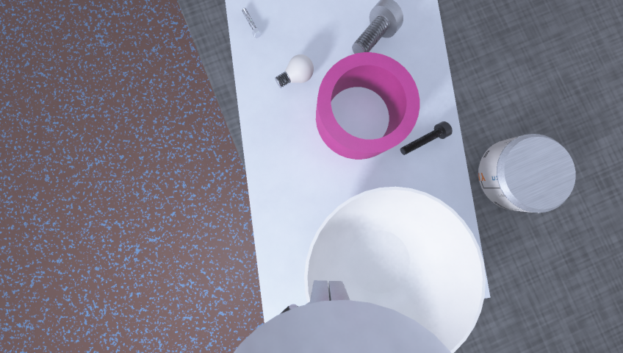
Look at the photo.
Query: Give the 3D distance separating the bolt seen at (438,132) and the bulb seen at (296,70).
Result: Around 17.7cm.
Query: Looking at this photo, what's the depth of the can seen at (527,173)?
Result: It's about 23.4cm away.
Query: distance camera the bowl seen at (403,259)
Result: Roughly 25.7cm from the viewpoint.
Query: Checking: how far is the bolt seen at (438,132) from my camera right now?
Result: It's roughly 25.7cm from the lens.
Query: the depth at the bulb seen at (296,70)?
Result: Somewhere near 24.5cm.
